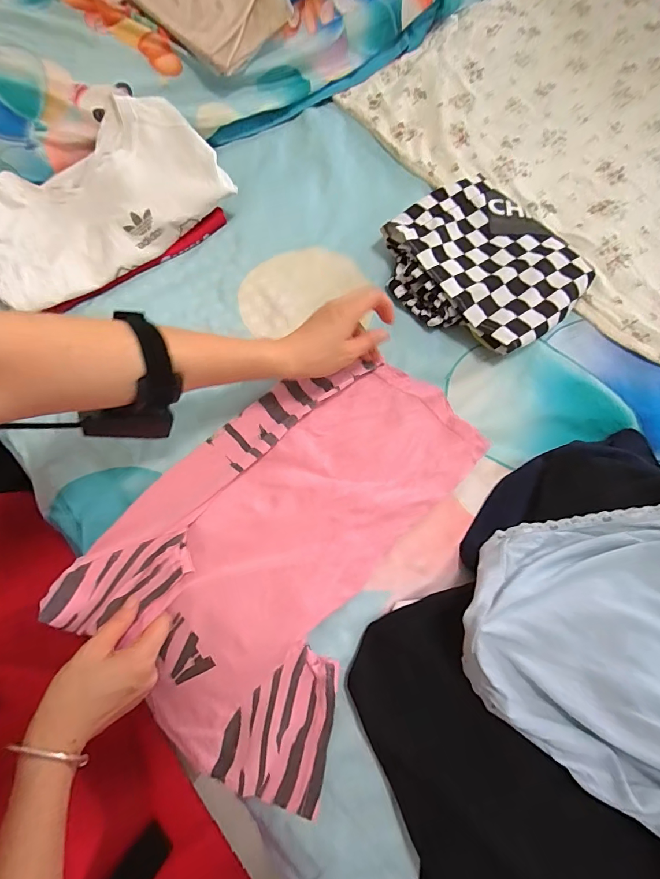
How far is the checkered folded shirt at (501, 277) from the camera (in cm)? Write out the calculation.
Edges: (403, 211), (554, 327)
Actual size ≈ 23.4 cm
Size in the image = √((554 − 403)² + (327 − 211)²) = 190 px
Focal length ≈ 410 px
Depth = focal length × actual size ÷ size in the image = 410 × 23.4 ÷ 190 = 50.5 cm
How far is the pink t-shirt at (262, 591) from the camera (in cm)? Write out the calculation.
Edges: (386, 364), (197, 771)
Actual size ≈ 43.7 cm
Size in the image = √((386 − 197)² + (771 − 364)²) = 449 px
Depth = focal length × actual size ÷ size in the image = 410 × 43.7 ÷ 449 = 39.9 cm
